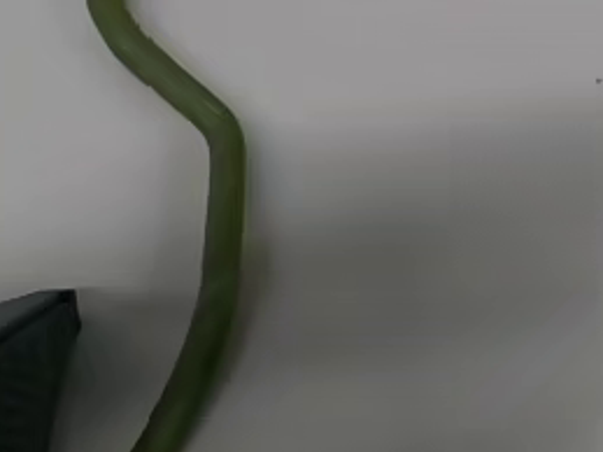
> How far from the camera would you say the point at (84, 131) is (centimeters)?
about 10.7 cm
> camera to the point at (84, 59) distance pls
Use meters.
about 0.109 m
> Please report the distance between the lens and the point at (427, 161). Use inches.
about 4.4 in
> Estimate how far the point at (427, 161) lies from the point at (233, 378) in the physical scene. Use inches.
about 1.4 in
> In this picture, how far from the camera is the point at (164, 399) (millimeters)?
about 100 mm
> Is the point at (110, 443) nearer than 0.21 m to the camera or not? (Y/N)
Y
